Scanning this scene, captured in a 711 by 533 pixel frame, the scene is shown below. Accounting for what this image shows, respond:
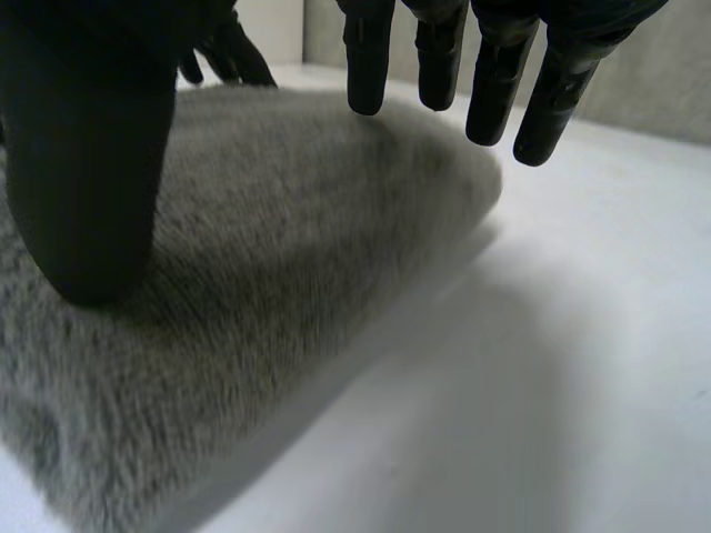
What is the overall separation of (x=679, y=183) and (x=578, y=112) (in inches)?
9.42

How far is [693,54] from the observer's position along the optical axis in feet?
1.674

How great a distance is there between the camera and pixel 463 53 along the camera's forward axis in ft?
2.280

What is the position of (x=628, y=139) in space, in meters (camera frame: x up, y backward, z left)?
(0.154, -0.538, -0.344)

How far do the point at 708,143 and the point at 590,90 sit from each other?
15.5cm

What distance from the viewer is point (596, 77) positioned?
1.913 feet

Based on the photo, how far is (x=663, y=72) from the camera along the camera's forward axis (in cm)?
53.4

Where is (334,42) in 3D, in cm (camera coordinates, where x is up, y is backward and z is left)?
(43.5, -86.1, 3.3)

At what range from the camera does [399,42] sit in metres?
0.764

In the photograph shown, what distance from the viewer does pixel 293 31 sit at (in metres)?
0.876

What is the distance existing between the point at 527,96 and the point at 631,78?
0.136 meters

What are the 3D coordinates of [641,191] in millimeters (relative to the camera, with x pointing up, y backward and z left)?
(64, -390, -261)

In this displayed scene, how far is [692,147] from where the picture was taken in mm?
527

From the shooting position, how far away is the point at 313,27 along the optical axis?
0.884 metres

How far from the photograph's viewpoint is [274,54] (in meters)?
0.862
